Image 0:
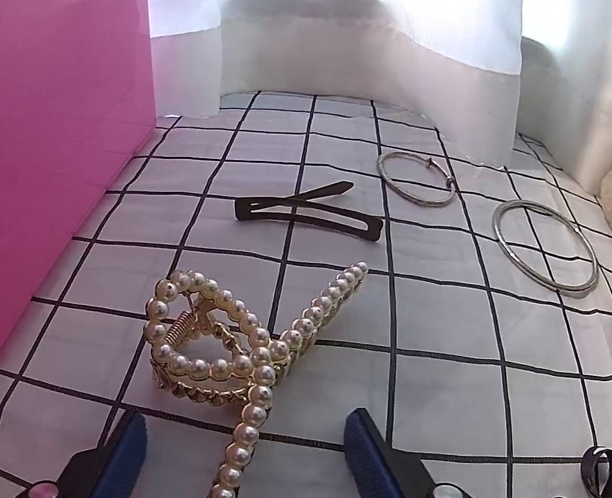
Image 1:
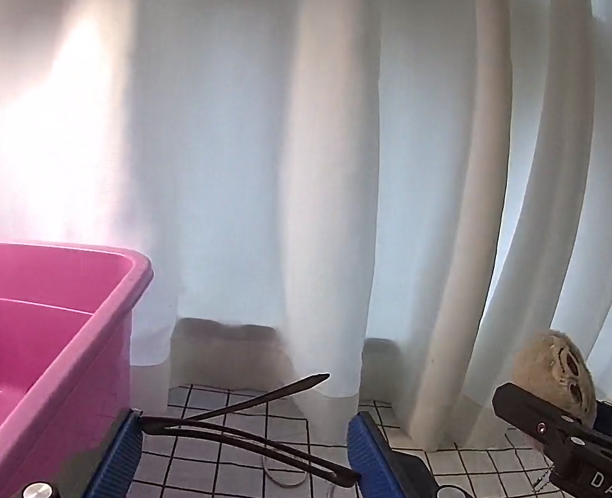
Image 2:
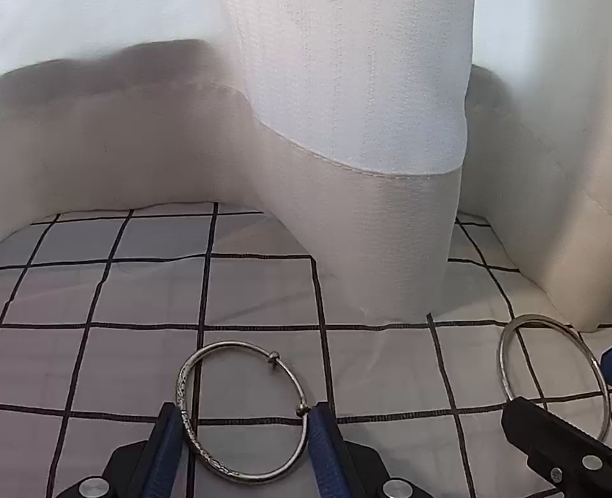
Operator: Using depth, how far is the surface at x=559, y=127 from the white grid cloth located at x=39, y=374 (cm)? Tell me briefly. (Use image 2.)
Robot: ~24.9cm
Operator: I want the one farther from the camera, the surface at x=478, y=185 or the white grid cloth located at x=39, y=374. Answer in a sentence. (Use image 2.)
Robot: The surface at x=478, y=185 is further away.
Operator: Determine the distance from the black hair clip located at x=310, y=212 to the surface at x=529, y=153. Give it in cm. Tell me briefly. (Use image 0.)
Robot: Best guess: 21.7cm.
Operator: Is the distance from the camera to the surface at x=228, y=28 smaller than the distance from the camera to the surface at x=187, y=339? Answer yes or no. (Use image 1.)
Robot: yes
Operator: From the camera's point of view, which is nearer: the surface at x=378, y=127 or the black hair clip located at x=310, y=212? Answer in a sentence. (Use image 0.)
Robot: The closer one is the black hair clip located at x=310, y=212.
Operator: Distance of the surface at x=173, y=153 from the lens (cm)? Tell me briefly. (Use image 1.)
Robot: Approximately 34.7cm.
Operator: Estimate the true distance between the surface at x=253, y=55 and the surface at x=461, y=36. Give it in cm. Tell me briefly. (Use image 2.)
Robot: Straight line: 6.6cm.
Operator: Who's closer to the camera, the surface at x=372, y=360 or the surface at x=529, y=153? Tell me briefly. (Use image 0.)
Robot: the surface at x=372, y=360
